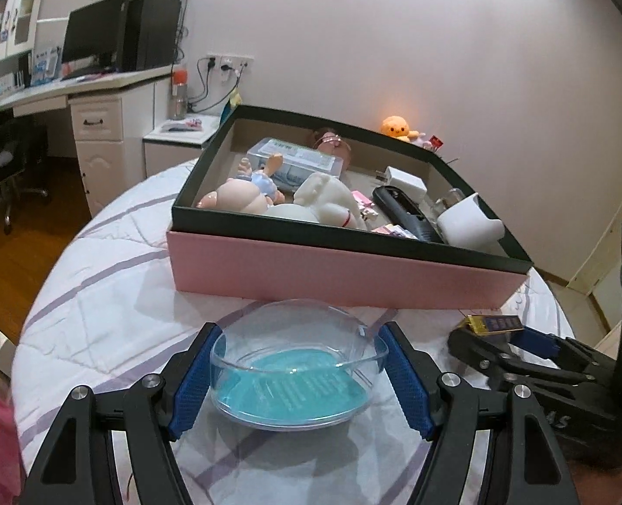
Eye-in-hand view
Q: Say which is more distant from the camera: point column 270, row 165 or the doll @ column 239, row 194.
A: Point column 270, row 165
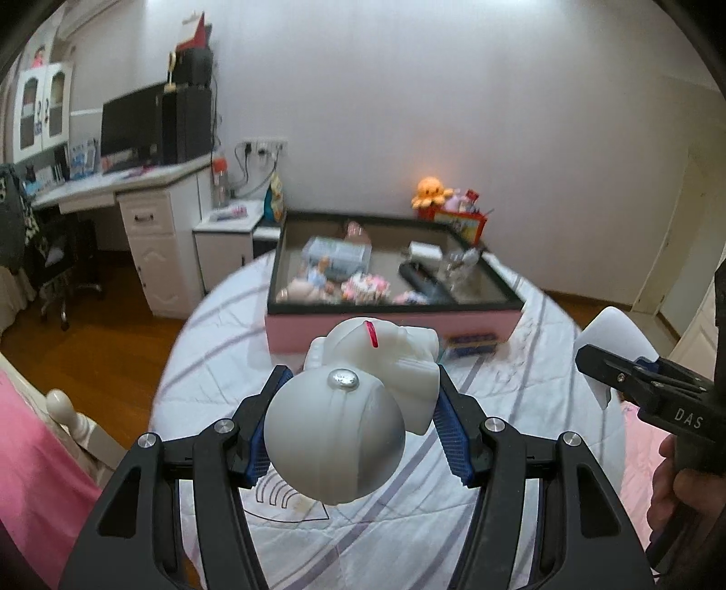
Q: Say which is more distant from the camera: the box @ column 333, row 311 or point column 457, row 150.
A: Point column 457, row 150
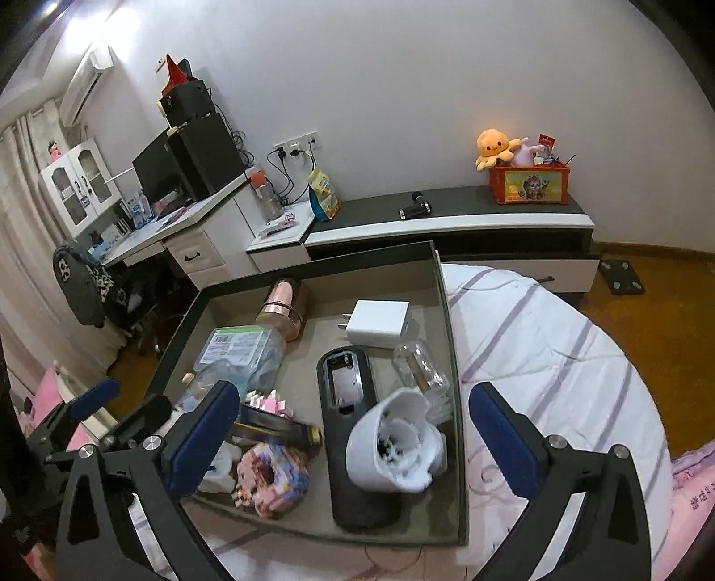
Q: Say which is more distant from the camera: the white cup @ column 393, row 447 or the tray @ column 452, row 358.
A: The tray
